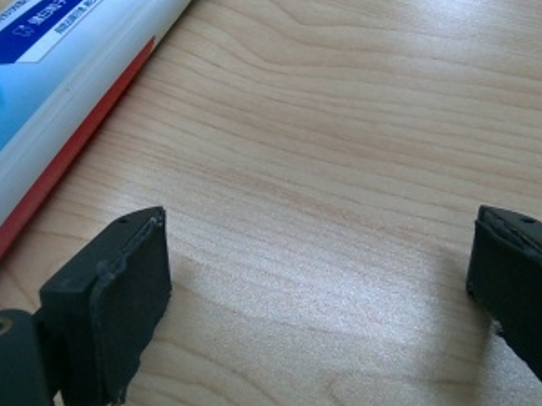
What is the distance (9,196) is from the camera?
100mm

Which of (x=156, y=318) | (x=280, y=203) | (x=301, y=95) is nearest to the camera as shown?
(x=156, y=318)

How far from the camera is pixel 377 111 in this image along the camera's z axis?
13.3 cm

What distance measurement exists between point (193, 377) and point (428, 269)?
6.7cm

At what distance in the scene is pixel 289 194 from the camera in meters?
0.118

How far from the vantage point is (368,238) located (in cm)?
11.0

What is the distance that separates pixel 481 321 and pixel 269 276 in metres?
0.056

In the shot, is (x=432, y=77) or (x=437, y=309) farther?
(x=432, y=77)

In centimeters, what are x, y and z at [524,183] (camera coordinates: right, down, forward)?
(7.7, -0.6, 11.7)

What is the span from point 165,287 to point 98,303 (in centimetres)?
3.6

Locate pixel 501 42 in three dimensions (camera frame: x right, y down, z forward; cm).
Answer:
(8.8, -6.1, 14.7)

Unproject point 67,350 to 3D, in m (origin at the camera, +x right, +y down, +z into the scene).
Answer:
(-0.031, 0.023, 0.062)

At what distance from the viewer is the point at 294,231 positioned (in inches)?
4.42

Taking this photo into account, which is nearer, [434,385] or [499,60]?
[434,385]

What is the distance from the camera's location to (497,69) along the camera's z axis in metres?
0.140

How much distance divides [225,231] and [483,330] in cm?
7.2

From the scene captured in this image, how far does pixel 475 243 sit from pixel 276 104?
3.15 inches

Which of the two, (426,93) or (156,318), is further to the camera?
(426,93)

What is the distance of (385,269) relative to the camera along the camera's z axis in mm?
106

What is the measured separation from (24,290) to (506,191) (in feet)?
0.459

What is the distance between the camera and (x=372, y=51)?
147 mm

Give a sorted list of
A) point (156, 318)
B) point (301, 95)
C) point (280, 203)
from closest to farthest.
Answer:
point (156, 318) → point (280, 203) → point (301, 95)

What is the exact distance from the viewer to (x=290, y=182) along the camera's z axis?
120 mm
